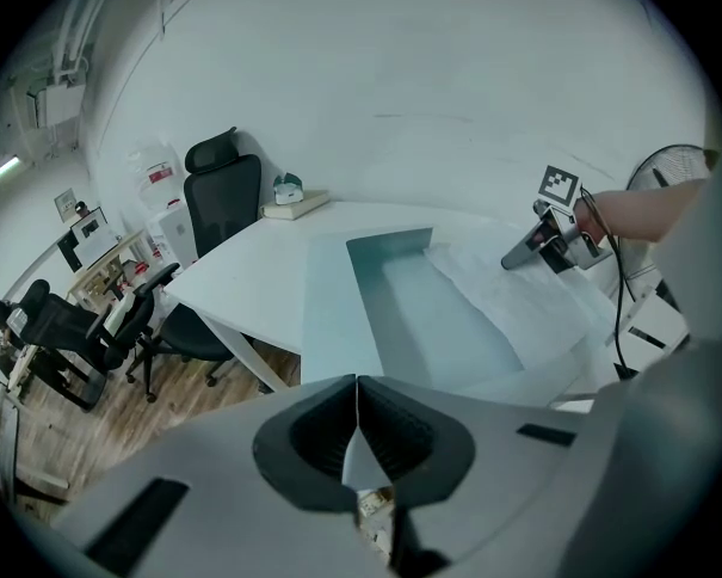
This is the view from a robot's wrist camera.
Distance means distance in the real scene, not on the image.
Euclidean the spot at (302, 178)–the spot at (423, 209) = 20.4 inches
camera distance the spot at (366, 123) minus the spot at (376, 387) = 16.0 inches
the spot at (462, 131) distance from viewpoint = 17.2 inches
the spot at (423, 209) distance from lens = 22.9 inches
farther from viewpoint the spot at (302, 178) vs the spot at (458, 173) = The spot at (302, 178)
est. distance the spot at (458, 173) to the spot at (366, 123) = 14.5 inches
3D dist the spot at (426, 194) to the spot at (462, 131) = 10.0 inches
